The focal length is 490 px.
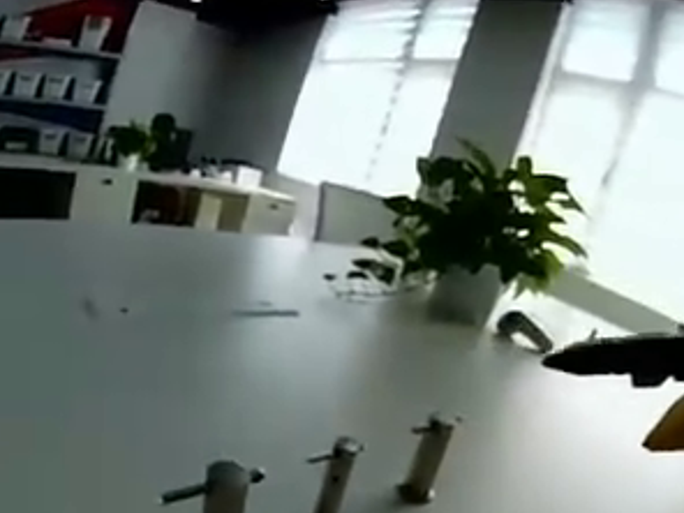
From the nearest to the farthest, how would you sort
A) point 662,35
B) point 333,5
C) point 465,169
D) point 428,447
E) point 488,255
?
point 428,447
point 488,255
point 465,169
point 662,35
point 333,5

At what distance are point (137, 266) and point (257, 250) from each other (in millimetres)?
398

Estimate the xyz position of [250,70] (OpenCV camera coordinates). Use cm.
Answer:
(-102.9, -215.6, 524.2)

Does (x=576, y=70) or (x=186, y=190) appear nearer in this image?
(x=576, y=70)

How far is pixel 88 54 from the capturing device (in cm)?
440.9

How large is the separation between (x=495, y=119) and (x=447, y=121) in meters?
0.365

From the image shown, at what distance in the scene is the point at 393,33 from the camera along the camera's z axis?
12.487 ft

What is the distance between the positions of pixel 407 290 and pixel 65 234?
73.8 centimetres

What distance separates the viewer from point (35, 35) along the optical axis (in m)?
4.011

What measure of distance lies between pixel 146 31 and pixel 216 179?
8.422 feet

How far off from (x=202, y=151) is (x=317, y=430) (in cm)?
565.5

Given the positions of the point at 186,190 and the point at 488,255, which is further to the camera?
the point at 186,190

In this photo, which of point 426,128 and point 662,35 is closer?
point 662,35

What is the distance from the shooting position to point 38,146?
4.238 metres

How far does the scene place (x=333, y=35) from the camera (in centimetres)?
435.7

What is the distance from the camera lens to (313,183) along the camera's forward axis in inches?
166.90

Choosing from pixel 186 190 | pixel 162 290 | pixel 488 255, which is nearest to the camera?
pixel 162 290

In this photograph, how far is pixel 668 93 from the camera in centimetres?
215.7

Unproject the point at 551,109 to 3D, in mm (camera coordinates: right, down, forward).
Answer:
(1207, -944, 2681)

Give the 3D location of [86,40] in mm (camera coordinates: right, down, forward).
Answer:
(-2640, -2446, 4323)

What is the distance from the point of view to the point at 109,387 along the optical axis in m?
0.354

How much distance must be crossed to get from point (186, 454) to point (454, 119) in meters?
3.108

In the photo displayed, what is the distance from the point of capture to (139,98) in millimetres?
4952
